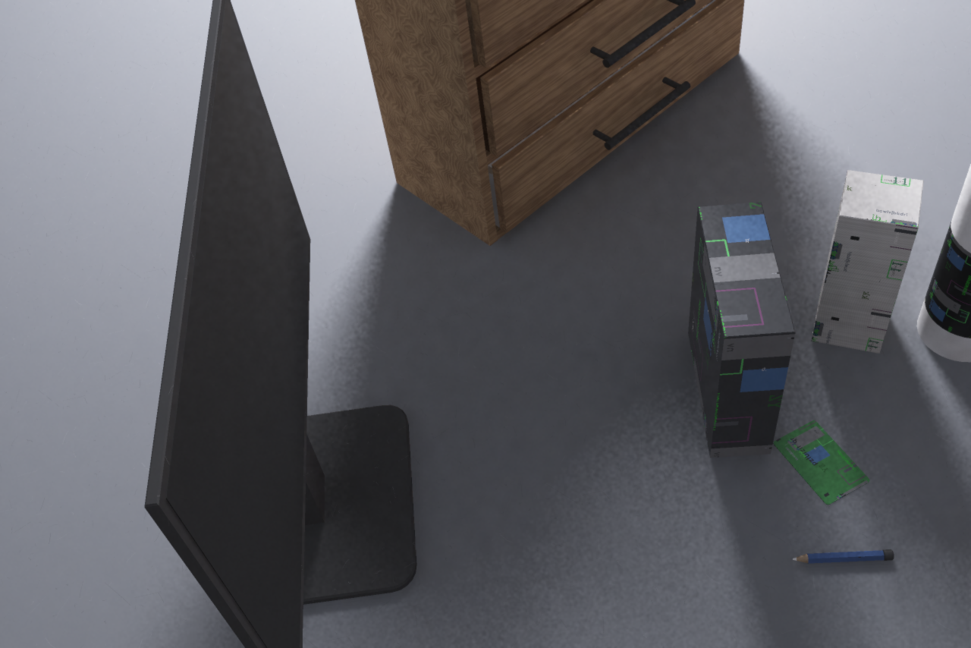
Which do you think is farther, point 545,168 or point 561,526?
point 545,168

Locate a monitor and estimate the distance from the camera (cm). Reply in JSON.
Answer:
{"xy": [259, 393], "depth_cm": 81.0}

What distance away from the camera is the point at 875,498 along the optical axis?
1.01 meters

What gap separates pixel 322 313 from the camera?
1.24m

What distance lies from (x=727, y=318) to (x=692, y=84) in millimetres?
590

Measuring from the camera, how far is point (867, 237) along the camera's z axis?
1.00 metres

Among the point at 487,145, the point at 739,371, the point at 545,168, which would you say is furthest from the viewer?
the point at 545,168

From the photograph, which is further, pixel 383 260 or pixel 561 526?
pixel 383 260

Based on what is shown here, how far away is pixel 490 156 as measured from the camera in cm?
118.9

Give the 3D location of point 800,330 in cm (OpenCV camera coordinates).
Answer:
(35.3, 0.7, 115.0)

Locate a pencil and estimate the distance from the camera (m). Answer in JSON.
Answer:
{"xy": [846, 556], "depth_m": 0.964}

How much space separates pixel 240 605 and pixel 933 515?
2.203 feet

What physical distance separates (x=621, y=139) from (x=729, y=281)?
390mm

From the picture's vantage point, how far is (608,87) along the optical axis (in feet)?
4.15

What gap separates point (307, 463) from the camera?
39.48 inches

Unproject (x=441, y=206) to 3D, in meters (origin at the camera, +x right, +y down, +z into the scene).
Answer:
(-0.057, -0.150, 1.319)

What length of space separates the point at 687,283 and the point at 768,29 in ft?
1.69

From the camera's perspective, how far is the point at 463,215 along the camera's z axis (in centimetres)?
128.5

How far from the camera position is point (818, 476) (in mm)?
1030
